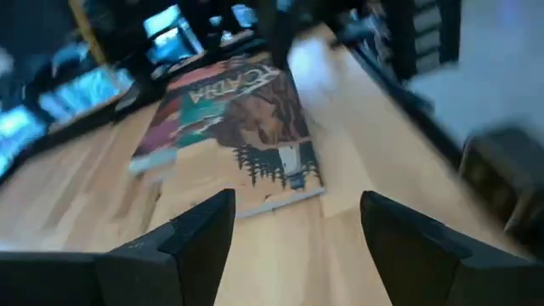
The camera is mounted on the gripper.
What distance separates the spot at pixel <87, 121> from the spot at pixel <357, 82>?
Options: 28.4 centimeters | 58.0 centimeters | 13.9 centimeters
58.0 centimeters

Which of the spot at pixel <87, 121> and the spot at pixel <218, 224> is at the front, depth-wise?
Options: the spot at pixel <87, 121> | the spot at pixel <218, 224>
the spot at pixel <218, 224>

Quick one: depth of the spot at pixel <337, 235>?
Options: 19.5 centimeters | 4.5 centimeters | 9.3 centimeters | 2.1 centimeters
19.5 centimeters

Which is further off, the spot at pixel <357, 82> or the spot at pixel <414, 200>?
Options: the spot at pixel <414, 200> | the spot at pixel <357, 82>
the spot at pixel <357, 82>

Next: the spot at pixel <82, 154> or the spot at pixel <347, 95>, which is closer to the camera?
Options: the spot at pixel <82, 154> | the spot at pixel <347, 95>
the spot at pixel <347, 95>

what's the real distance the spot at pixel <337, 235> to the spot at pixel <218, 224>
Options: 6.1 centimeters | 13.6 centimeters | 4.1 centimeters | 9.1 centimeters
13.6 centimeters

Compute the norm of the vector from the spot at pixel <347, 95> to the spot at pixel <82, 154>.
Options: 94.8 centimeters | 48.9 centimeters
48.9 centimeters

